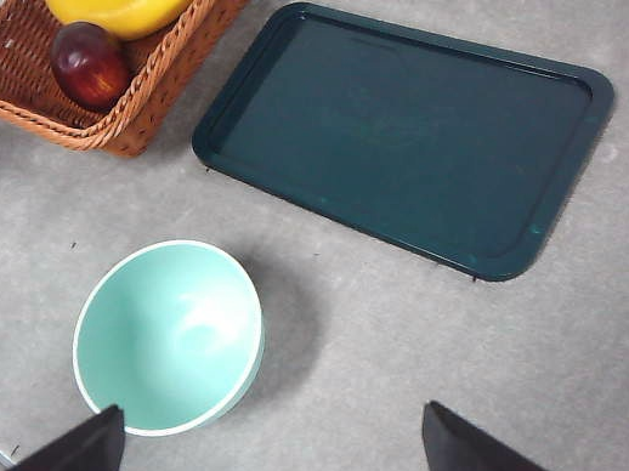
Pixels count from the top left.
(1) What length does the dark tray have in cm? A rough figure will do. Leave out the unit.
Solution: 28
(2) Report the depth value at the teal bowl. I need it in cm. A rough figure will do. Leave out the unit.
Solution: 38
